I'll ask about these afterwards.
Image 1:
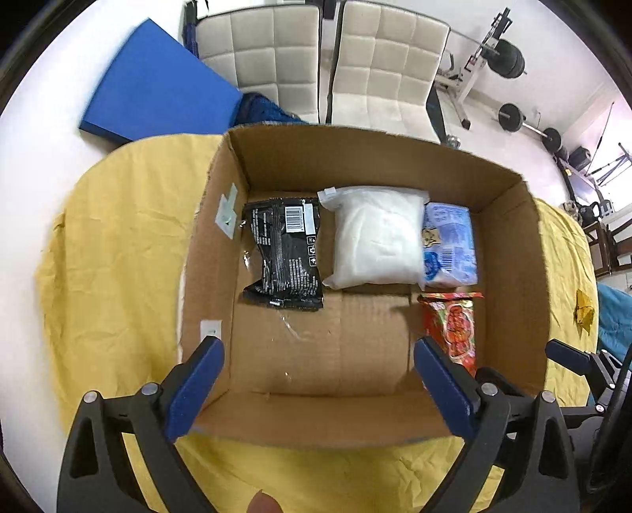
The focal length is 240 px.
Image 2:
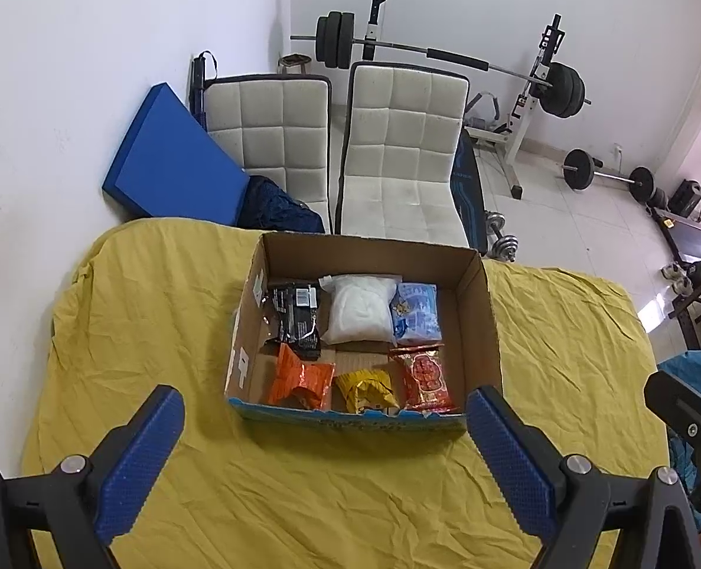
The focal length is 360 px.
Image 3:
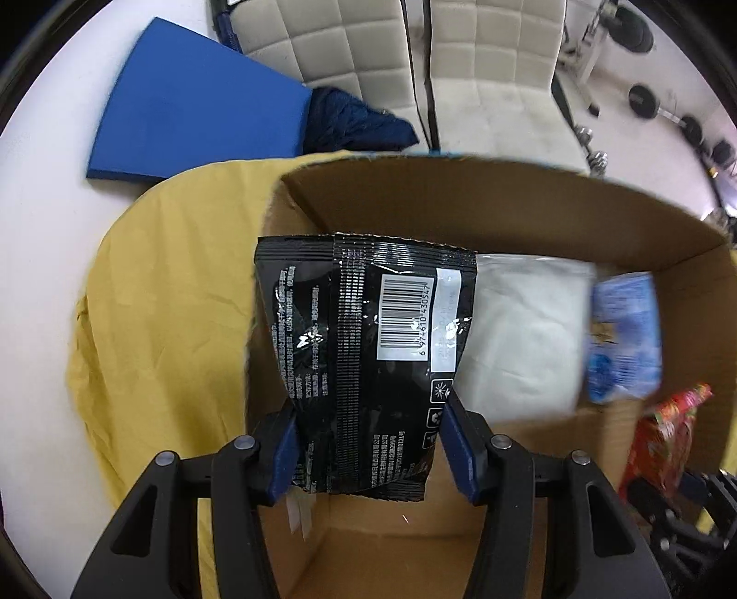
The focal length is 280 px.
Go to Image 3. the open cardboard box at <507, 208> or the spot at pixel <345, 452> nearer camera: The spot at pixel <345, 452>
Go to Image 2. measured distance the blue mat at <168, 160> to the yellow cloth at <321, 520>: 0.791 m
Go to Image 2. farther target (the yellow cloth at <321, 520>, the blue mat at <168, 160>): The blue mat
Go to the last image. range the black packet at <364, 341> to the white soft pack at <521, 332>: 0.094 m
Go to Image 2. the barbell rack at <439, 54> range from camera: 1.626 m
